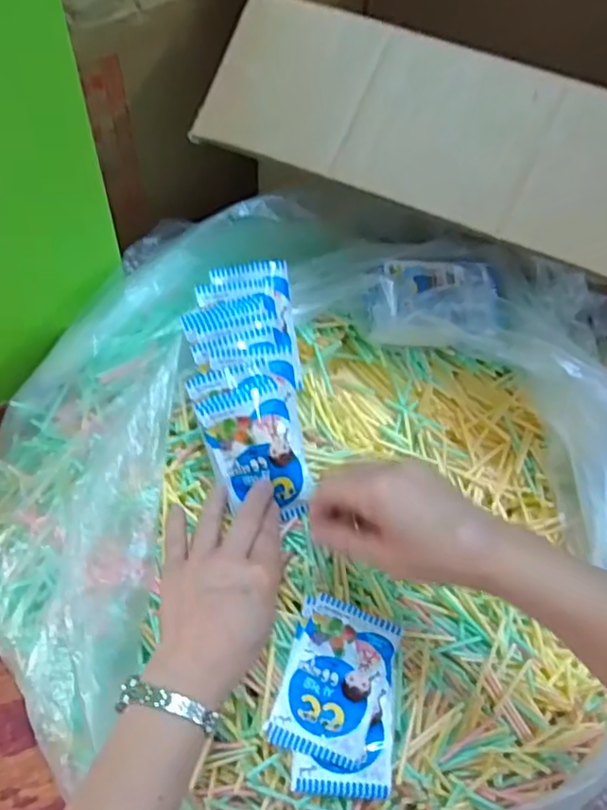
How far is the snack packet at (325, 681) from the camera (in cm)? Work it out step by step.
Edges: (365, 612), (319, 760)
Physical span: about 11.1 cm
Apparent span = sqrt((365 - 319)^2 + (760 - 612)^2) = 155 px
Focal length: about 620 px
Depth = focal length * physical span / apparent span = 620 * 11.1 / 155 = 44.4 cm
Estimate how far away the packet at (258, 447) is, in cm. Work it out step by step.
Edges: (239, 382), (287, 520)
Physical span: about 11.1 cm
Apparent span = sqrt((287 - 239)^2 + (520 - 382)^2) = 146 px
Depth = focal length * physical span / apparent span = 620 * 11.1 / 146 = 47.1 cm
